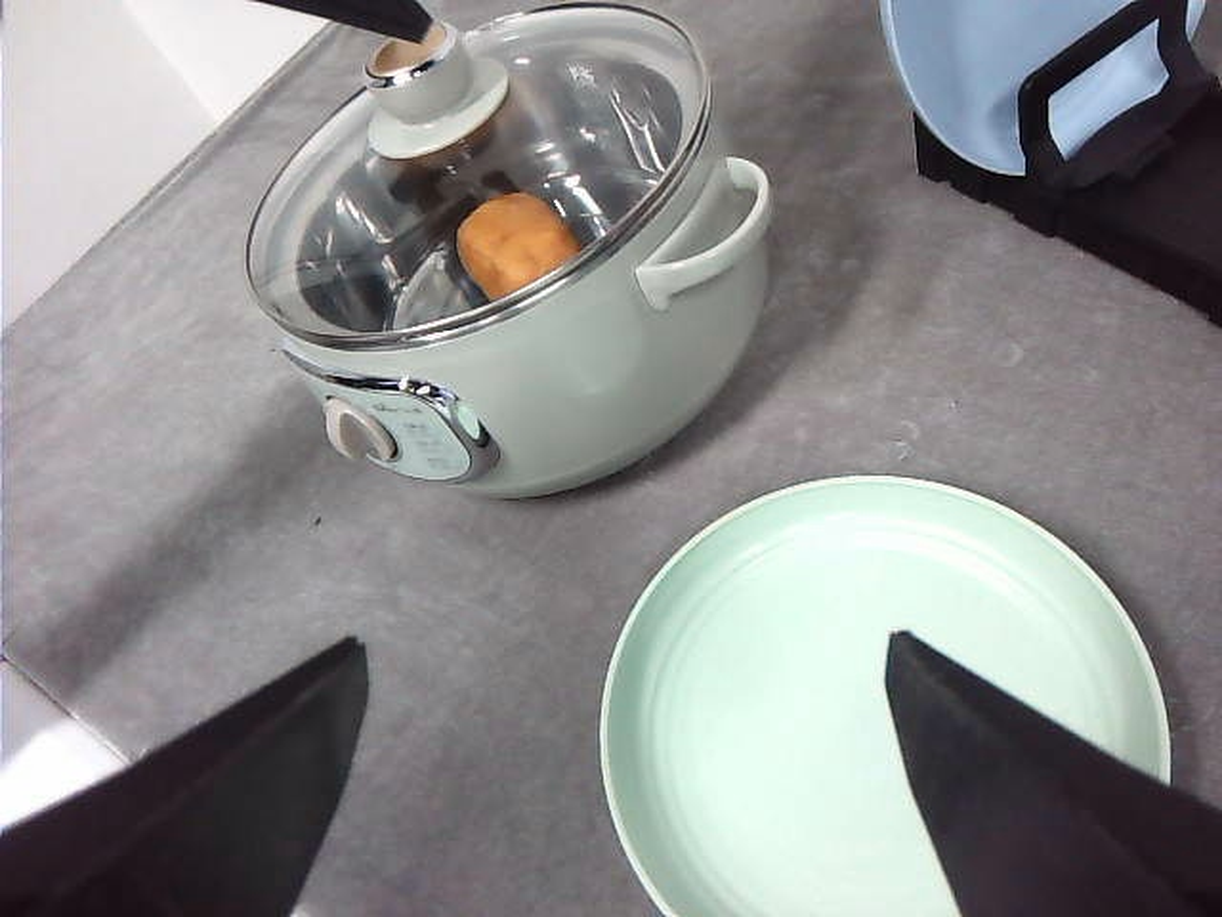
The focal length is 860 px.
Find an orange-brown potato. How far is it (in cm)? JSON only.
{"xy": [516, 239], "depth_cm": 43.2}
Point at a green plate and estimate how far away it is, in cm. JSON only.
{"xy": [753, 768], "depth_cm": 33.7}
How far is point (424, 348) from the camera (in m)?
0.349
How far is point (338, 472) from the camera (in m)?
0.521
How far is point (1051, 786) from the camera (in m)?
0.084
